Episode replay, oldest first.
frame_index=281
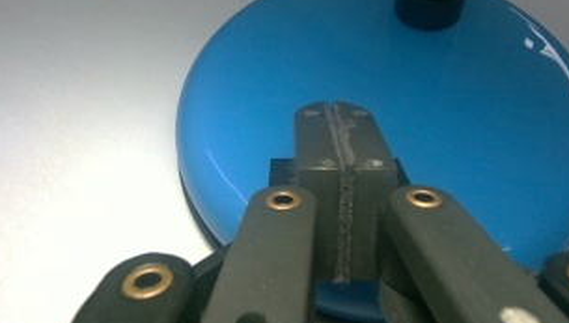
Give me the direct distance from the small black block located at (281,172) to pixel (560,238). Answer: around 77 mm
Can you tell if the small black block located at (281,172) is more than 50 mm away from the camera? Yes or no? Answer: yes
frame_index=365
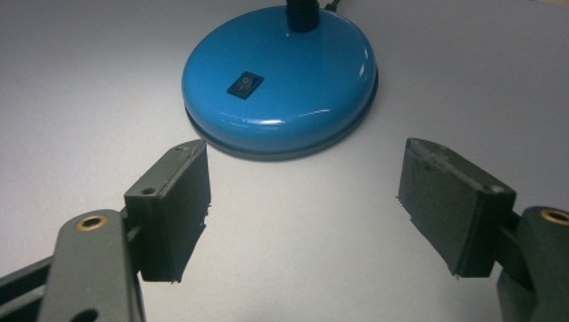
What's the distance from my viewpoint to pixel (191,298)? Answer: around 143 mm
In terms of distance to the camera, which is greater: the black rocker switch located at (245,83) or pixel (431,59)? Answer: pixel (431,59)
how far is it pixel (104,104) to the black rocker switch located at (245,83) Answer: around 124 mm
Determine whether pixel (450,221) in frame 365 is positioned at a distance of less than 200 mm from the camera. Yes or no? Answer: yes
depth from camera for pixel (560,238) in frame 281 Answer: around 106 mm
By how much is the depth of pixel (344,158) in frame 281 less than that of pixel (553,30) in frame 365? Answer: 138 mm
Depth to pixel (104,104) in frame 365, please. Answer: around 229 mm
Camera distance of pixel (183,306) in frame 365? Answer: around 142 mm
